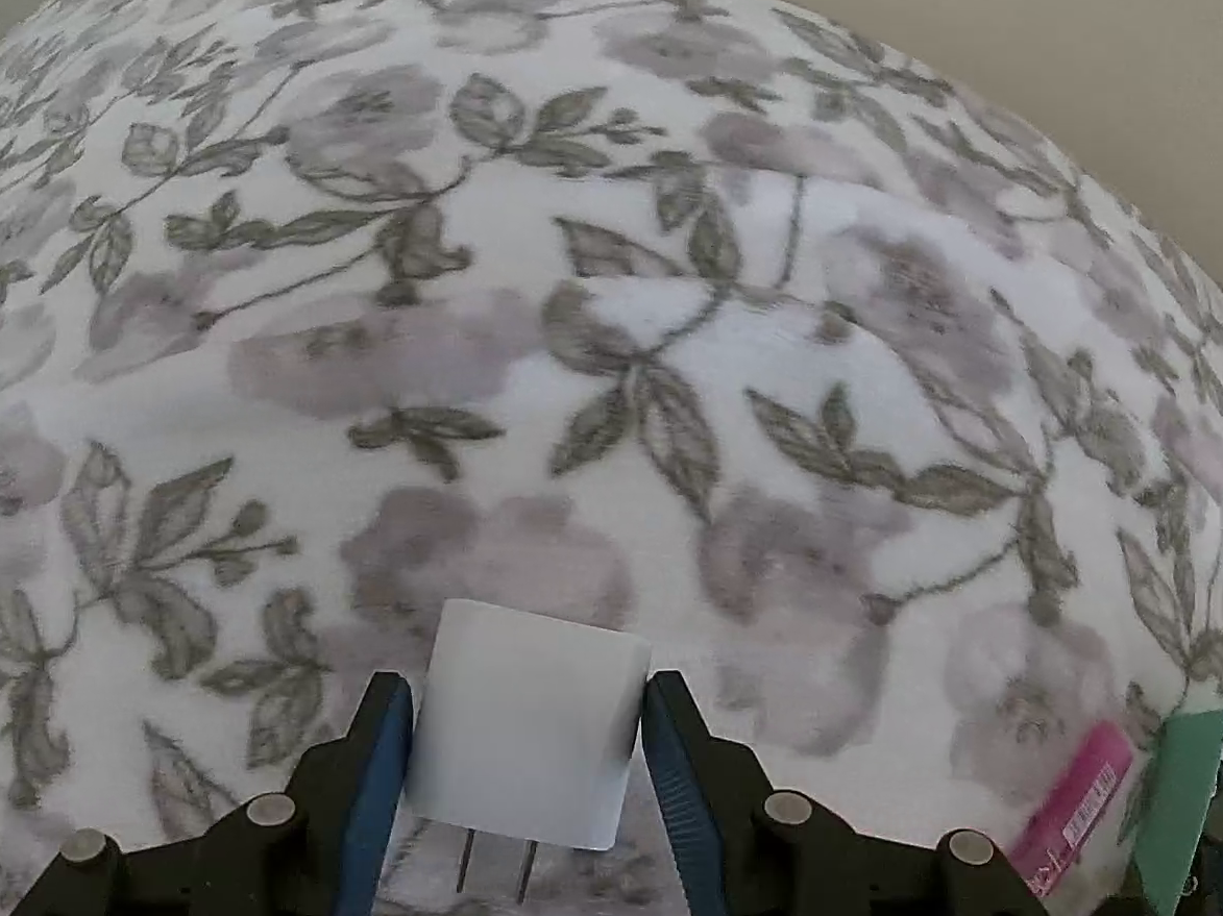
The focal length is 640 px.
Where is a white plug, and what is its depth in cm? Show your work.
Location: (526, 728)
Edges: (421, 705), (633, 748)
Apparent size = sqrt((633 - 421)^2 + (748 - 705)^2) = 216 px
Actual size ≈ 4.2 cm
Distance = focal length * actual size / apparent size = 640 * 4.2 / 216 = 12.4 cm
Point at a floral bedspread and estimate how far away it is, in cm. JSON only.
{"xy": [294, 296], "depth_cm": 17.6}
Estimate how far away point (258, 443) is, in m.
0.16
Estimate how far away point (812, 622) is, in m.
0.14
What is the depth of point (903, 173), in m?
0.19
